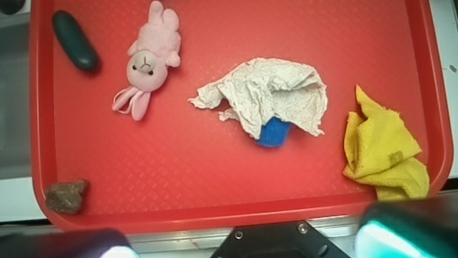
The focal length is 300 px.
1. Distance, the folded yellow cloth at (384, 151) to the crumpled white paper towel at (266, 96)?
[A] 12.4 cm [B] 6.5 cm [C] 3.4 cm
[A]
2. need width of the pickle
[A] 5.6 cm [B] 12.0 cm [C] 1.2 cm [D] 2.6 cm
[D]
